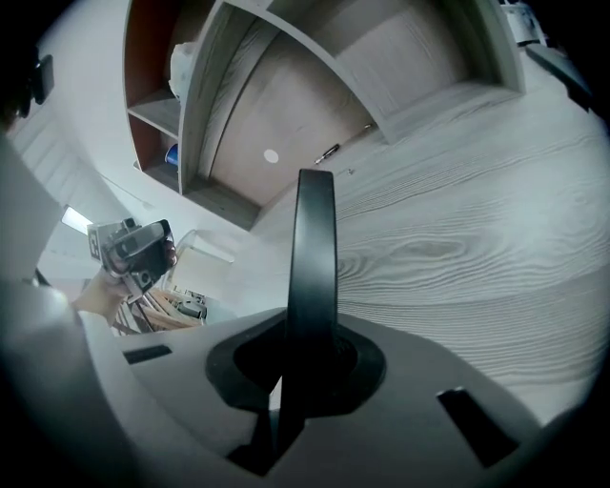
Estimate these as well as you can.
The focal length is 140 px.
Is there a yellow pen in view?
no
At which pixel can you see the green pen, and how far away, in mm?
The camera can't see the green pen from here.
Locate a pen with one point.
column 328, row 152
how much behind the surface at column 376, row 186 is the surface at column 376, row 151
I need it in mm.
30 millimetres
